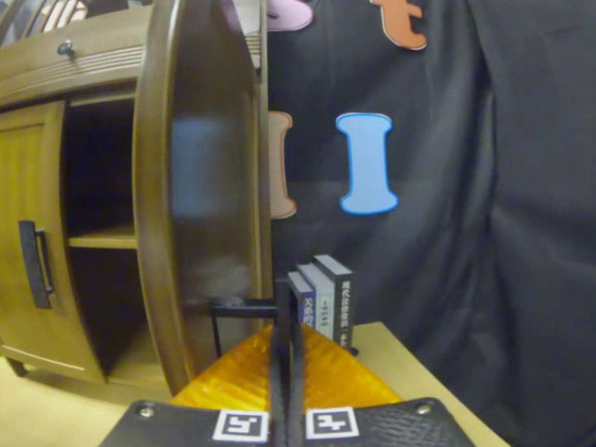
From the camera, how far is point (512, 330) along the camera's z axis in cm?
74.0

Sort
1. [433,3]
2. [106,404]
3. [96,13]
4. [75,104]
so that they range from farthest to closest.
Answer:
[433,3] > [96,13] > [106,404] > [75,104]

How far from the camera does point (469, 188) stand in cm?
81.6

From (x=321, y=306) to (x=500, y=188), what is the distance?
2.273ft

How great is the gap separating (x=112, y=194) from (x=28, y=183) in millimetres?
359

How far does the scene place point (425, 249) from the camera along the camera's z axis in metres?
0.831

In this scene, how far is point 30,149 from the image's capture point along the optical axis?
30.2 cm

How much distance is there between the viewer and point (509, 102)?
2.319 feet

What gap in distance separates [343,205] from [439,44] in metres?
0.698

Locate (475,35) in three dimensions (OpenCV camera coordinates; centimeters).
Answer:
(66.2, -74.9, 75.1)

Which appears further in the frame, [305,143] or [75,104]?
[305,143]

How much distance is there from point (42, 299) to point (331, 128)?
2.547ft

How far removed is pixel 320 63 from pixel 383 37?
25.0 centimetres

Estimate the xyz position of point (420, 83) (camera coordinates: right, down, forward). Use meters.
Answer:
(0.384, -0.477, 0.781)

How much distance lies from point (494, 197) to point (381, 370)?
0.672 metres

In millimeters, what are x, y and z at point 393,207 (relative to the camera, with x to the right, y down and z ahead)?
(269, -48, 821)

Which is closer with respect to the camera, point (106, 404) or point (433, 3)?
point (106, 404)

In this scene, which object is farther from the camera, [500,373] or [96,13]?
[500,373]

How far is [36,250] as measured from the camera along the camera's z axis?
0.293 meters

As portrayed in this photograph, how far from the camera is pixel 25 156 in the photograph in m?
0.302

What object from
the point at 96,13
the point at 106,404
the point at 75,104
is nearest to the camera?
the point at 75,104

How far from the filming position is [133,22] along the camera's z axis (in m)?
0.298

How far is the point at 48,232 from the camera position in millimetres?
325
